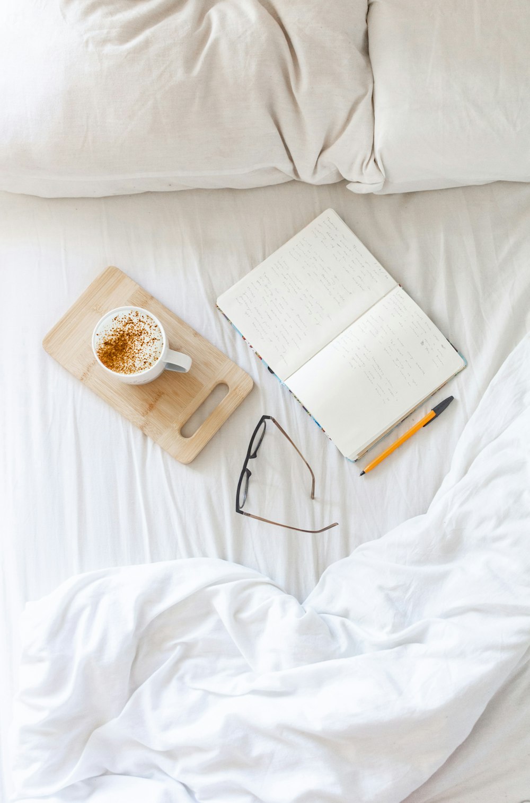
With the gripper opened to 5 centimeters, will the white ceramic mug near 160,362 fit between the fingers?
No
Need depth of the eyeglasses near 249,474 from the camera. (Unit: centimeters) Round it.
Roughly 97 centimeters
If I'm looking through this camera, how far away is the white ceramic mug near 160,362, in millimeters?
Roughly 932 millimeters
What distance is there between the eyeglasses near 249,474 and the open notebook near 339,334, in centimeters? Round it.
Roughly 21 centimeters
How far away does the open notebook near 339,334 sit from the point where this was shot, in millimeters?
Roughly 1007 millimeters
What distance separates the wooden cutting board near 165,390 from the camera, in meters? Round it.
Roughly 0.99 meters
